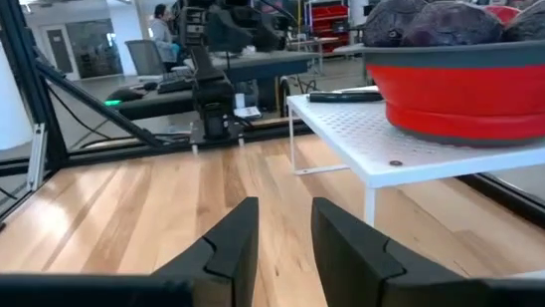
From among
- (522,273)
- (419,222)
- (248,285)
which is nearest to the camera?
(248,285)

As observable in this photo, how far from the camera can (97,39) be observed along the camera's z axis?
4.127 m

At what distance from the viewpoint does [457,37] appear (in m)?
0.221

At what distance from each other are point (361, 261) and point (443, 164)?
20.7cm

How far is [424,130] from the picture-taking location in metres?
0.274

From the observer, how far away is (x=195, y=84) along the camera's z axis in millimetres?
687

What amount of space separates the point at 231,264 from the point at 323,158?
574 millimetres

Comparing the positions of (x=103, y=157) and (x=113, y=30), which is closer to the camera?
(x=103, y=157)

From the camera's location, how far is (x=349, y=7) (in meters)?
4.456

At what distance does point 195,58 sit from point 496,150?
1.916 feet

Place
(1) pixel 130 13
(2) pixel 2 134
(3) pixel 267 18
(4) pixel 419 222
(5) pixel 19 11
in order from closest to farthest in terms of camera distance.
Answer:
1. (4) pixel 419 222
2. (3) pixel 267 18
3. (5) pixel 19 11
4. (2) pixel 2 134
5. (1) pixel 130 13

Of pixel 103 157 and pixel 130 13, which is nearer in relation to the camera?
pixel 103 157

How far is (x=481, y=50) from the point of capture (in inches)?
8.11

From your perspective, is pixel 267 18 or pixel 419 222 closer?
pixel 419 222

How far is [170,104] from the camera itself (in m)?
1.067

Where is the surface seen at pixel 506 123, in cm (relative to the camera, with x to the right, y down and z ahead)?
(16.9, -2.2, 24.1)

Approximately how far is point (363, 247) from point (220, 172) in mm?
546

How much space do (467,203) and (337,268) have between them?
44.1 cm

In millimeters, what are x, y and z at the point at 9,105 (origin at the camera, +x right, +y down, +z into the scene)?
(-2908, -533, 3381)

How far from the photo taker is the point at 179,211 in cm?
47.9

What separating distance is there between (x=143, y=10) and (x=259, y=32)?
4.380 metres

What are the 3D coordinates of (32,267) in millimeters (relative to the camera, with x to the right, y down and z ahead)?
(-295, 140, 377)

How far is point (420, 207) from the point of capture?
1.460ft
